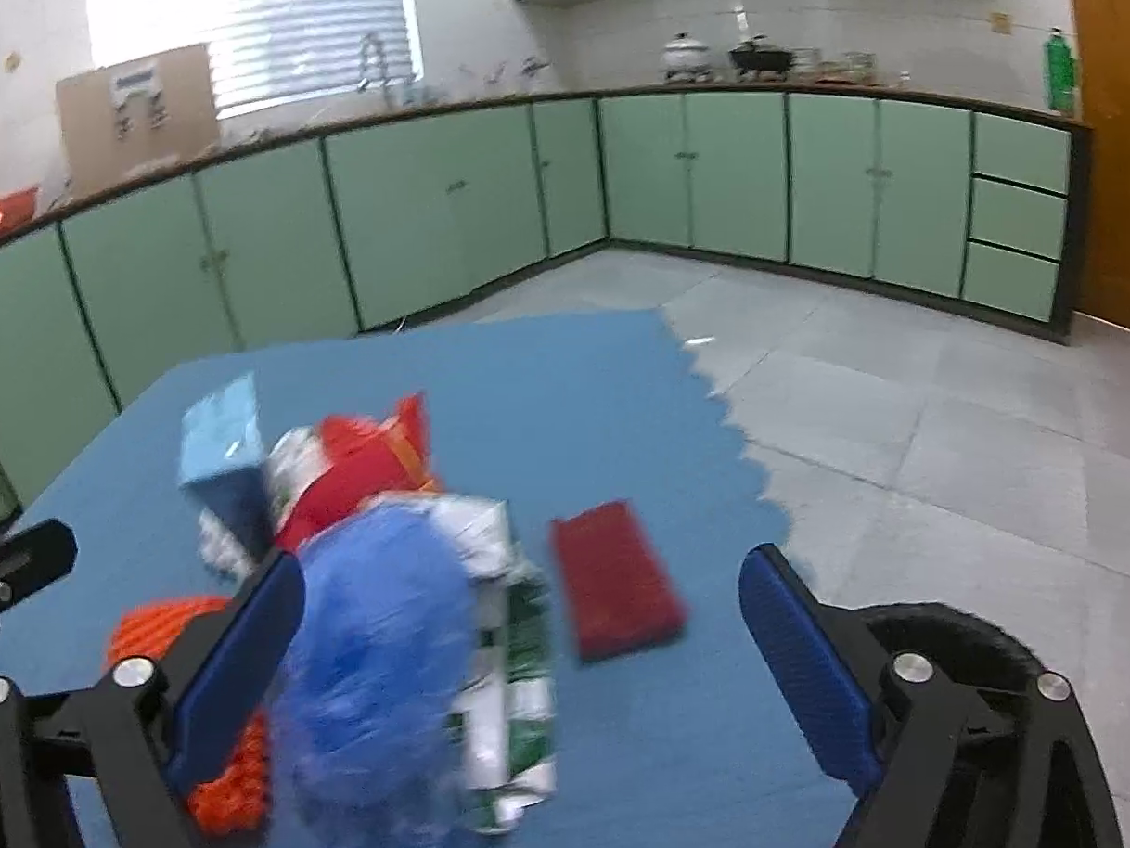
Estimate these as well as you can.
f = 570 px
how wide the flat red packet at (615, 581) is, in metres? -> I'd estimate 0.046 m.
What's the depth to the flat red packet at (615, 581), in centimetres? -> Close to 23.8 cm.
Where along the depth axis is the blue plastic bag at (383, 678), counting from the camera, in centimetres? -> Somewhere near 14.4 cm.
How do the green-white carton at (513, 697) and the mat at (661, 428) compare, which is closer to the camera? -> That's the green-white carton.
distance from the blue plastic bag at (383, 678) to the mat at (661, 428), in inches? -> 9.6 in or so.
